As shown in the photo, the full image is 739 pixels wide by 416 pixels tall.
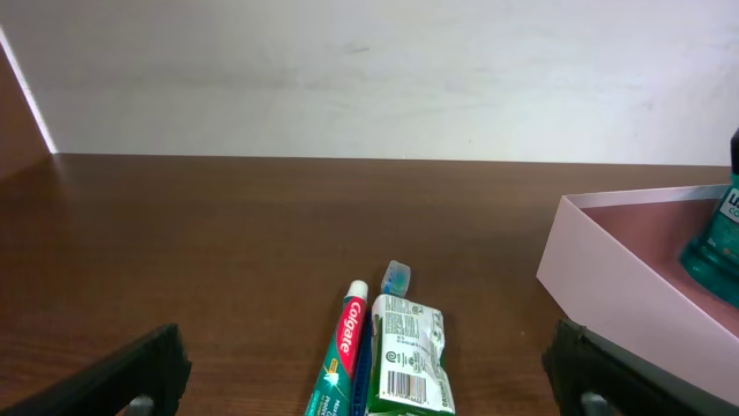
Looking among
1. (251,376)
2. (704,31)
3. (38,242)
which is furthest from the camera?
(704,31)

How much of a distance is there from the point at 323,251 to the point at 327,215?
7.5 cm

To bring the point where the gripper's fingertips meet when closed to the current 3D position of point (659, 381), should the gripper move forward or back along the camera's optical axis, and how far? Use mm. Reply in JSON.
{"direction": "back", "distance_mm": 33}

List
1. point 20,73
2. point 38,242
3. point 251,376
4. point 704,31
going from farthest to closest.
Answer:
point 20,73, point 704,31, point 38,242, point 251,376

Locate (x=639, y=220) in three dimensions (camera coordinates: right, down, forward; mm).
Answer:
(261, 11, 361)

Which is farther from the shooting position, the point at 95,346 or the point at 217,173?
the point at 217,173

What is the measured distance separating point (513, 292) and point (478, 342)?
7.5 cm

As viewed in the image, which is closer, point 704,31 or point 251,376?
point 251,376

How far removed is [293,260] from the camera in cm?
39.0

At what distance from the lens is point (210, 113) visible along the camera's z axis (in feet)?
1.94

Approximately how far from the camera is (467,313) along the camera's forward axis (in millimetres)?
329

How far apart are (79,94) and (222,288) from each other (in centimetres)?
46.6

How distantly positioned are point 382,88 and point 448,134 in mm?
129

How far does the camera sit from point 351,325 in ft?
0.95

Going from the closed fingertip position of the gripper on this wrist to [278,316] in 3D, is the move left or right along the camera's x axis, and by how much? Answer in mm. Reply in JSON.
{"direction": "left", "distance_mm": 79}

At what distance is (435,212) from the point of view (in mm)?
479

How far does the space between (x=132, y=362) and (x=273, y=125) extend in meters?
0.56

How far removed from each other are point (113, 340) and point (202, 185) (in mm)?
275

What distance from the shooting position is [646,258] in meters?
0.39

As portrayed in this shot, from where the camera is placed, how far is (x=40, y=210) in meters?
0.47

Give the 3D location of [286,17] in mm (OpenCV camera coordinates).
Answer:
(-117, -266, 518)

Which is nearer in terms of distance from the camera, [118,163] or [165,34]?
[165,34]

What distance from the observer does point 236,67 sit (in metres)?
0.55

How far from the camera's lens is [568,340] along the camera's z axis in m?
0.09

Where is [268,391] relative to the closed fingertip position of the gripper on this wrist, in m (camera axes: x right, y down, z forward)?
(-0.071, 0.094, 0.167)

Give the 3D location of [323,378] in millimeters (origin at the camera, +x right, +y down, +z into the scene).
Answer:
(-32, 115, 254)

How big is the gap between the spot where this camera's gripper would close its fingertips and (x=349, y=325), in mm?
201
